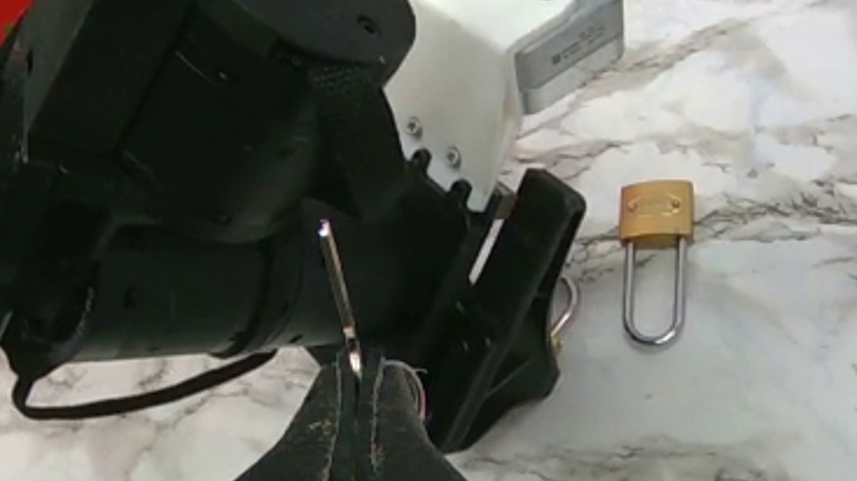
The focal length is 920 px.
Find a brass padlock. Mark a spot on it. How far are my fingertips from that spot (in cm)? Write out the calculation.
Where the fingertips would meet: at (365, 383), depth ≈ 14.9 cm
Brass padlock: at (655, 208), depth ≈ 38.1 cm
Forward = object depth − fingertip depth = 38.1 − 14.9 = 23.2 cm
Right of the fingertips ≈ 11.1 cm
Down from the fingertips ≈ -4.2 cm
Distance = √(forward² + right² + down²) = √(23.2² + 11.1² + (-4.2)²) = 26.1 cm
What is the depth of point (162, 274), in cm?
22.2
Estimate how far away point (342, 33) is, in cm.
18.5
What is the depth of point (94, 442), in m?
0.46
